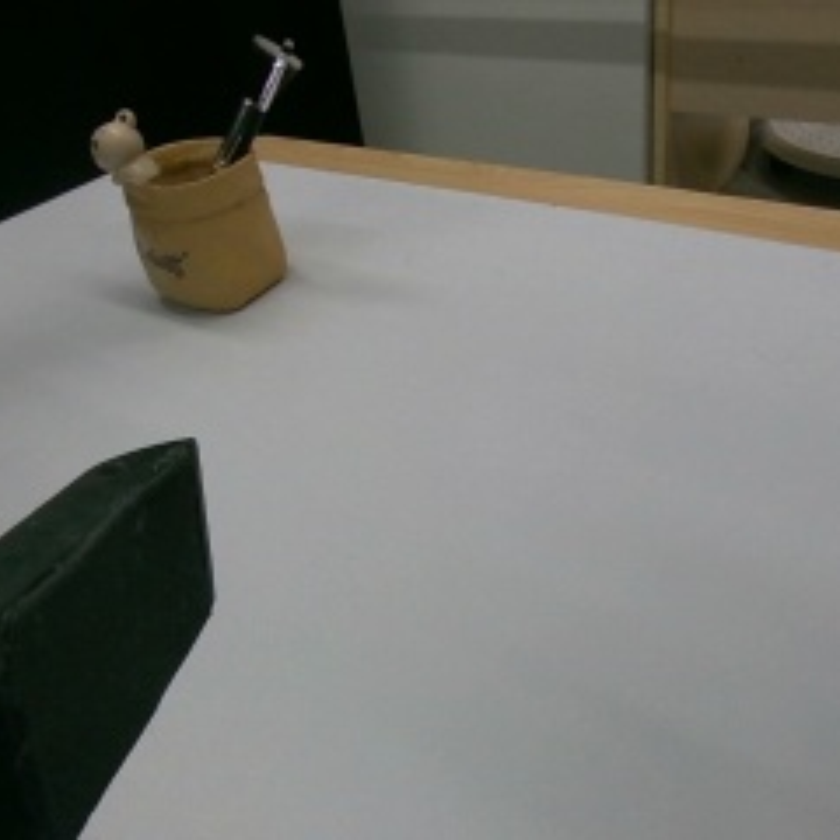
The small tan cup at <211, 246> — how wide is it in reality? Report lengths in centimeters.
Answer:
Around 7.5 centimeters across.
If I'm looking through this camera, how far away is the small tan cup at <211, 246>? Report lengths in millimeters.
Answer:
About 411 millimeters from the camera.
